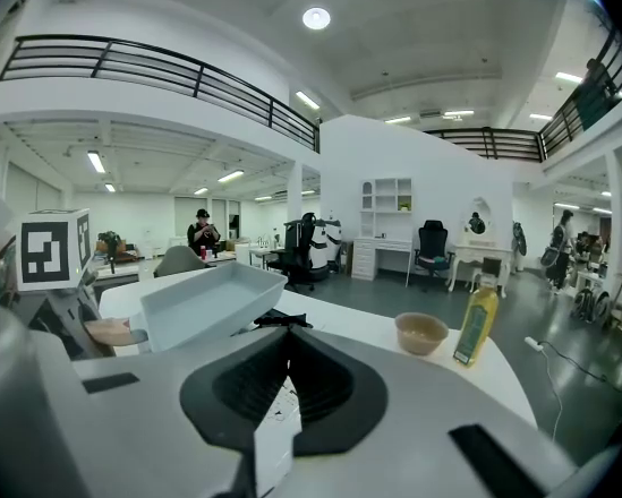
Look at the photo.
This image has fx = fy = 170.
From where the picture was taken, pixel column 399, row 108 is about 5185 millimetres away.
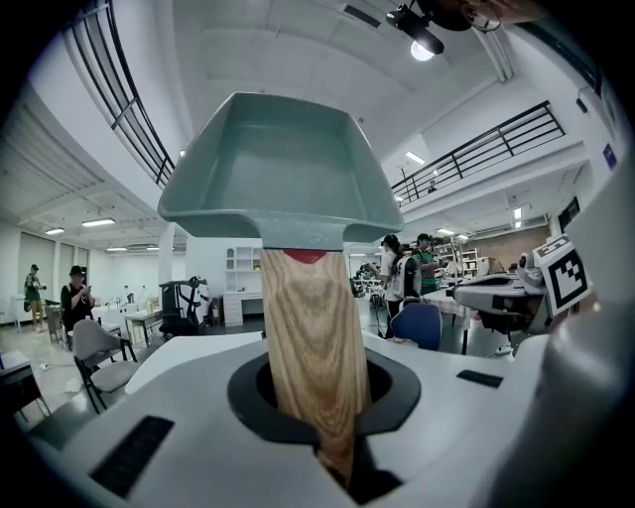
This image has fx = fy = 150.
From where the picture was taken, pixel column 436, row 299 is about 1387 millimetres away.
